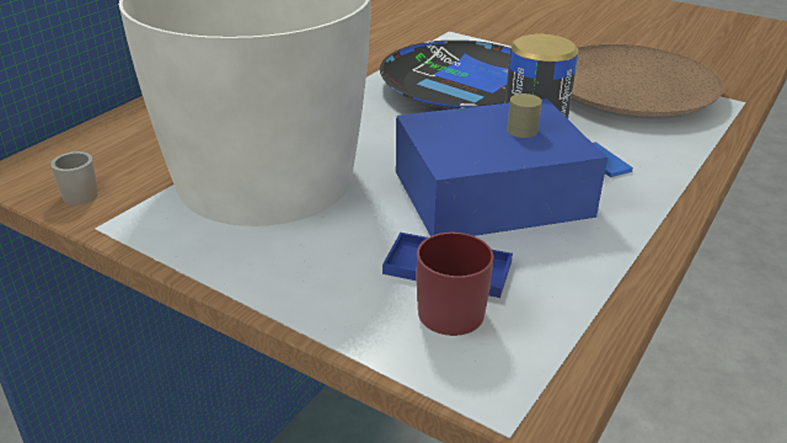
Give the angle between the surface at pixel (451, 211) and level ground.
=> 90°.
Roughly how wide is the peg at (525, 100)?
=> 0.03 m.
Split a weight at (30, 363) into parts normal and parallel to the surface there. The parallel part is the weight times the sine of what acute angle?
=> 90°.
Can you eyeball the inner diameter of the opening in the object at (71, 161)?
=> 0.03 m.
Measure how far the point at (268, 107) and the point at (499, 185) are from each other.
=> 0.22 m.
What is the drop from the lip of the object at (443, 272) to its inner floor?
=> 0.06 m.
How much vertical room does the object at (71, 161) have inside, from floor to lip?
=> 0.04 m.
